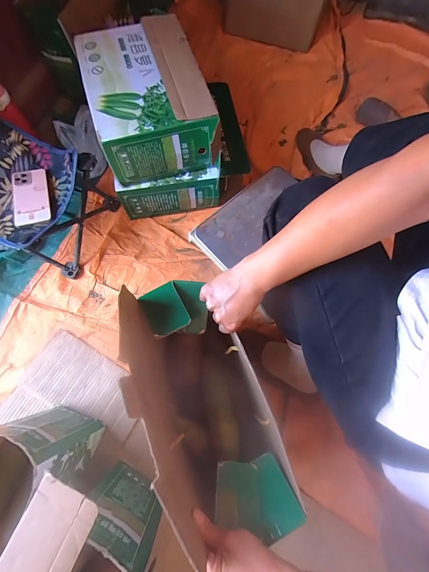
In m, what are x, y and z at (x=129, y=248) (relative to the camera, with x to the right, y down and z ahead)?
(-0.247, -0.108, 0.773)

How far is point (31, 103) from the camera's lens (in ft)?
2.771

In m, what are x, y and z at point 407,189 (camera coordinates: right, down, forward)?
(0.165, -0.082, 0.226)

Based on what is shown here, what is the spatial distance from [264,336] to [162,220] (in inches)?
17.71

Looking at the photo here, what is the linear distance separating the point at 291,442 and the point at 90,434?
446mm

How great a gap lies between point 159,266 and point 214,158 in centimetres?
32.7

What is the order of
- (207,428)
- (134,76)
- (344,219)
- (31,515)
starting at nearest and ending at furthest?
(344,219) < (31,515) < (207,428) < (134,76)

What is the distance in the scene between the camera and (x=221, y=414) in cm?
50.4

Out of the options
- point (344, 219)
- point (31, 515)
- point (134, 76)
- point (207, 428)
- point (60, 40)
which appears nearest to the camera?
point (344, 219)

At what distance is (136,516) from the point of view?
456 mm

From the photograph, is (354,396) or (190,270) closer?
(354,396)

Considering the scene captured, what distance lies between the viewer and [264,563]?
11.82 inches

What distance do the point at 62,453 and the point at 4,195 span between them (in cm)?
57.4

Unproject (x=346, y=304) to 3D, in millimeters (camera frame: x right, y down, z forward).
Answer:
(173, 24, 350)

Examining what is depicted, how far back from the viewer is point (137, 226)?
79.7 centimetres

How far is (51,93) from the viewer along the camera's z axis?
852 mm

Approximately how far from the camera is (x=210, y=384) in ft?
1.744

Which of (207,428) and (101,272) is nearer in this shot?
(207,428)

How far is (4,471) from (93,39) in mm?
944

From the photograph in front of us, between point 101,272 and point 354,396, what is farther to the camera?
point 101,272

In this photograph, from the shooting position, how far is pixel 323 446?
0.595 metres

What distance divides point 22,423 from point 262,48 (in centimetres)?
143.7

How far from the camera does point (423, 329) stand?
1.036 ft
